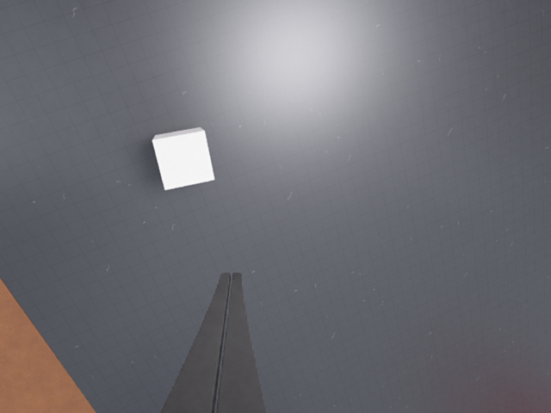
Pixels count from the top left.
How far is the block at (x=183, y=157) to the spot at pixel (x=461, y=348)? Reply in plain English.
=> Roughly 499 millimeters.
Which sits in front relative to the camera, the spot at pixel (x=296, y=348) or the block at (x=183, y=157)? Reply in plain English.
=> Going with the block at (x=183, y=157).
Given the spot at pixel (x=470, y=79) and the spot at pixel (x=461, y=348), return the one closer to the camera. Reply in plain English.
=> Looks like the spot at pixel (x=470, y=79).
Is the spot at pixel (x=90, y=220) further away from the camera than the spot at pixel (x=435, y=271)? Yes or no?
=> no
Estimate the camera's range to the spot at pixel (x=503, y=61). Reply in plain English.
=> The depth is 393 millimeters.
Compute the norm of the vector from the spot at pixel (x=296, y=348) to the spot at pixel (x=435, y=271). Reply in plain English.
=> roughly 211 millimeters
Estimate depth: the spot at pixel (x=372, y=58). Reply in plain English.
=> I'd say 348 millimeters.
